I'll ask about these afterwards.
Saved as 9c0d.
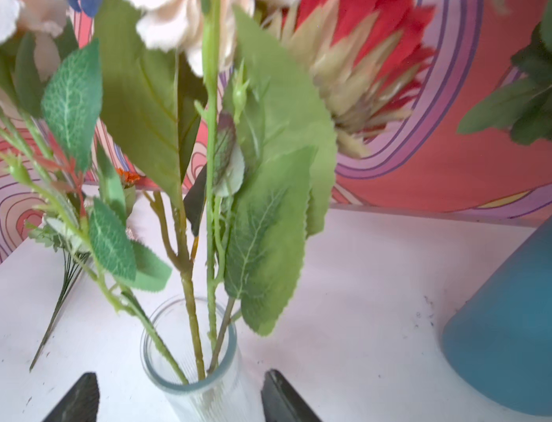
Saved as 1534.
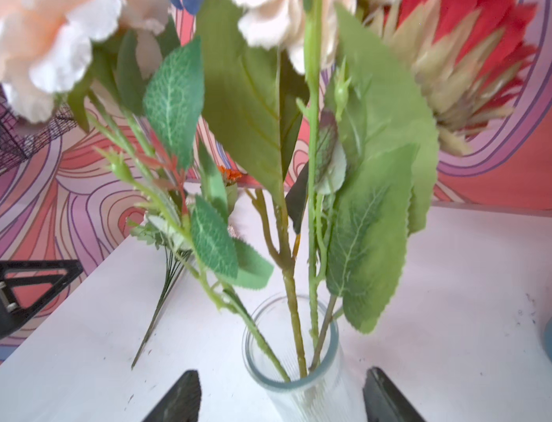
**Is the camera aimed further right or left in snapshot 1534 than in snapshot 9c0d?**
left

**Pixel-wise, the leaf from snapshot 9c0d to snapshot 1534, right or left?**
right

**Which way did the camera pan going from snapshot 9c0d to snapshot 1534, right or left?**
left

